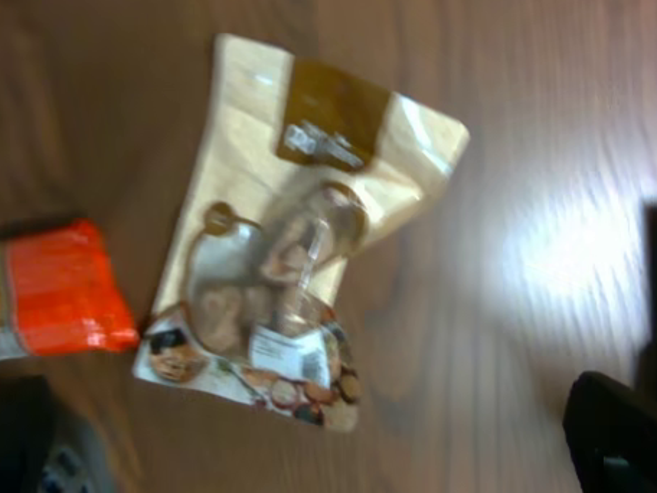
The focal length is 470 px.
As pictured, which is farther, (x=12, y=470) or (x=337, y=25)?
(x=337, y=25)

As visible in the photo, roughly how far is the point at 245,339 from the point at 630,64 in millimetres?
300

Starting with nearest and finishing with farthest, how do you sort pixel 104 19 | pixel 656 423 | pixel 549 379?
1. pixel 656 423
2. pixel 104 19
3. pixel 549 379

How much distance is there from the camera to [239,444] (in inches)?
13.66

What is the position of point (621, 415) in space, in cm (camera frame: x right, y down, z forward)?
(4.9, 2.9, 8.0)

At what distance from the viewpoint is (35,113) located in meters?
0.301

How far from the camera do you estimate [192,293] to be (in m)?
0.312

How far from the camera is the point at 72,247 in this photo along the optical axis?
0.291 metres

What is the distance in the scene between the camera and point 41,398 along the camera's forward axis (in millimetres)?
89

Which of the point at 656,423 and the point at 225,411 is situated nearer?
the point at 656,423

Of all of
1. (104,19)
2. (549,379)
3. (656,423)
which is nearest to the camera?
(656,423)

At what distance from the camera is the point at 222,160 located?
0.305m

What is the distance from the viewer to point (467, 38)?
0.296m

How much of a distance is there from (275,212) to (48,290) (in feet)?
0.498

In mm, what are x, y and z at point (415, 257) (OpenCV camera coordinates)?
(59, 7, 322)

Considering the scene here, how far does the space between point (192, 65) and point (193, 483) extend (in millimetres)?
303

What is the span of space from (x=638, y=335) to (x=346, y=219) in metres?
0.229

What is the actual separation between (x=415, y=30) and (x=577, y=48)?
10.3 centimetres

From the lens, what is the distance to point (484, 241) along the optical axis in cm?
32.0

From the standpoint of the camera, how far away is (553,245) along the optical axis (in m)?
0.321

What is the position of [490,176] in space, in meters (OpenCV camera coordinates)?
(0.107, -0.046, 0.312)

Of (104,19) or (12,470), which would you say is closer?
(12,470)

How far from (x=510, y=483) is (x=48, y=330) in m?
0.345
